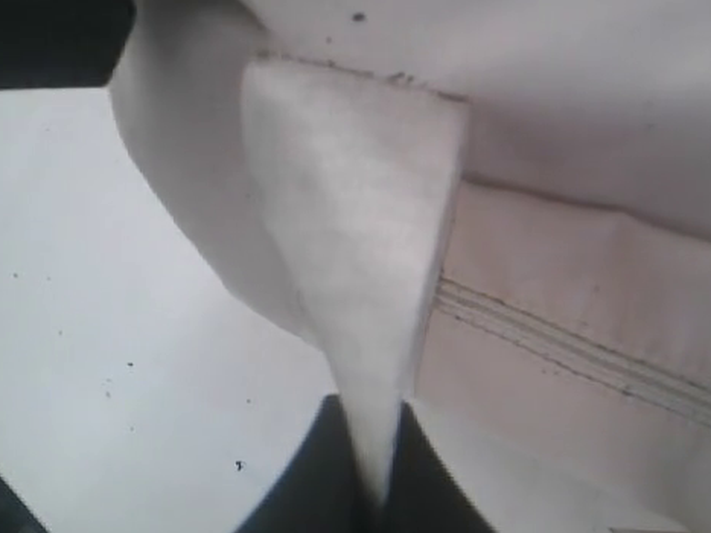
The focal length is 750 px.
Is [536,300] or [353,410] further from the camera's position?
[536,300]

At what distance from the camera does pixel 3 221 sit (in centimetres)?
33.6

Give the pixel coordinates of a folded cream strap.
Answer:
(353, 229)

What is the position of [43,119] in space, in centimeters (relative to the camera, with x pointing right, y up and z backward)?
(-13.6, 6.4, -33.1)

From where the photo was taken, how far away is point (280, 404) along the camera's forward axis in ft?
0.93

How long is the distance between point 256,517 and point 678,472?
0.16m

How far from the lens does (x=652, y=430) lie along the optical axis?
203 mm

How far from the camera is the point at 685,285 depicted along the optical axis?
203 mm

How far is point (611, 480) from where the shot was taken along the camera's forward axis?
0.21 m

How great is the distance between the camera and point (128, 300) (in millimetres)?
310

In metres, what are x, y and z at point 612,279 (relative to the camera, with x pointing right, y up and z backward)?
(0.072, -0.004, -0.209)

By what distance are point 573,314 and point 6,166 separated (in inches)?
10.12

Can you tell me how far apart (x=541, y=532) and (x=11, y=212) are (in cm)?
25.5

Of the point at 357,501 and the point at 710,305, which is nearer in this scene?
the point at 357,501

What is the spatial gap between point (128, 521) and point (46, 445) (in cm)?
5.0

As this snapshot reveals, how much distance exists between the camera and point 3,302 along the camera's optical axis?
0.33m

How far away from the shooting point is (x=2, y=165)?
13.32 inches

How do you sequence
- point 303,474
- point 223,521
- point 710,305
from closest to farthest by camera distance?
point 303,474 → point 710,305 → point 223,521
